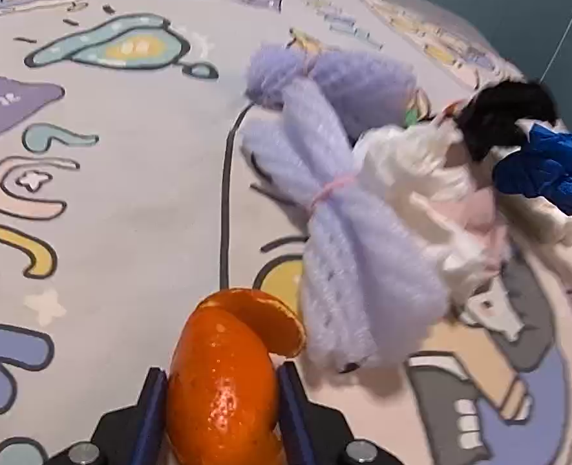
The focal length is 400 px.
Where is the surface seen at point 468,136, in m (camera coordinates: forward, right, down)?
(0.228, 0.116, -0.062)

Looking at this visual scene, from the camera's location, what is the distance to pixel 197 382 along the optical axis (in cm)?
9.9

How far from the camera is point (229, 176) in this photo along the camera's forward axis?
0.212m

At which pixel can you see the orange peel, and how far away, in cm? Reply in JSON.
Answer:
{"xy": [225, 410], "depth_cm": 9.4}

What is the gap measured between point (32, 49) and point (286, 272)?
0.321 meters

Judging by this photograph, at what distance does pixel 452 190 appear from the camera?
16.0 cm

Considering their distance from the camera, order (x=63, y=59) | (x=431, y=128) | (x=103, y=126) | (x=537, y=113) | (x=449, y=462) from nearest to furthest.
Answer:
(x=449, y=462) → (x=431, y=128) → (x=537, y=113) → (x=103, y=126) → (x=63, y=59)

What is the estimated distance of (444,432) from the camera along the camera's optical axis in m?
0.139

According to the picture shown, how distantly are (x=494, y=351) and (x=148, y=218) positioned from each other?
0.183m

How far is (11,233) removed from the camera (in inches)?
5.73

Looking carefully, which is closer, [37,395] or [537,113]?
[37,395]

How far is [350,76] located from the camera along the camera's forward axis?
24.6cm

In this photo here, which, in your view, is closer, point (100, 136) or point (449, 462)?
point (449, 462)

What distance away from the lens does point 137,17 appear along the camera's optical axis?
372 mm

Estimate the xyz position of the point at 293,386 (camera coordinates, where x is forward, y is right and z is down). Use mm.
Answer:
(100, 3, 40)

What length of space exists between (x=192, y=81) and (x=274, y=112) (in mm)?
71

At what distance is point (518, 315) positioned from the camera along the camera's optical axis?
200 millimetres

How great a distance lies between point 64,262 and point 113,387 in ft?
0.192
